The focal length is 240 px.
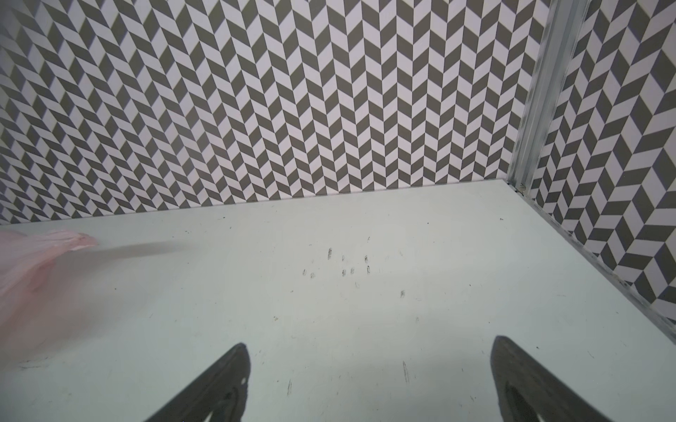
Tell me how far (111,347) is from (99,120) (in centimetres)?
36.8

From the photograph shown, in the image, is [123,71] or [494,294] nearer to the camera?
[494,294]

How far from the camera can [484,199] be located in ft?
1.26

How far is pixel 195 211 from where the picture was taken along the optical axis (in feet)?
1.47

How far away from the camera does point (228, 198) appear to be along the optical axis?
1.571 feet

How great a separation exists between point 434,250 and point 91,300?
435mm

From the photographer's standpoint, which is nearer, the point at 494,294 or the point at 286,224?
the point at 494,294

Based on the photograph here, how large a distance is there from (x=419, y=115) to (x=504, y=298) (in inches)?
11.48

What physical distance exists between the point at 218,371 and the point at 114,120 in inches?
20.61

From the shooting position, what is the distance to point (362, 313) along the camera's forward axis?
24.3 cm

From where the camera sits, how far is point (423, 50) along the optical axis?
1.167ft

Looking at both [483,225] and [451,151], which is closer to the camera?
[483,225]

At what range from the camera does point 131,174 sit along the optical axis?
45.3 centimetres

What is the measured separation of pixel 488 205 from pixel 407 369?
0.915 ft

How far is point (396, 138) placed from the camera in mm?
422

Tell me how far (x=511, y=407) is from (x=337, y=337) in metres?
0.17

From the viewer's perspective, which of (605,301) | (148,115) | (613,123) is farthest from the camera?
(148,115)

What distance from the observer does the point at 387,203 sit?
1.356 ft

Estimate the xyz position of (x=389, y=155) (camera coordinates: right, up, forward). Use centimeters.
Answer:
(7.2, 10.2, 43.7)

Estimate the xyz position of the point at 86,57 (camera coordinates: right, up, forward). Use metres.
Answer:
(-0.394, 0.219, 0.352)

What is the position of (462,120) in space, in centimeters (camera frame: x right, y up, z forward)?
(19.2, 15.2, 40.8)

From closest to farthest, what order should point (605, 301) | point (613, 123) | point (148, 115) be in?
point (605, 301), point (613, 123), point (148, 115)

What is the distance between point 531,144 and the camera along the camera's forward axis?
1.359 feet
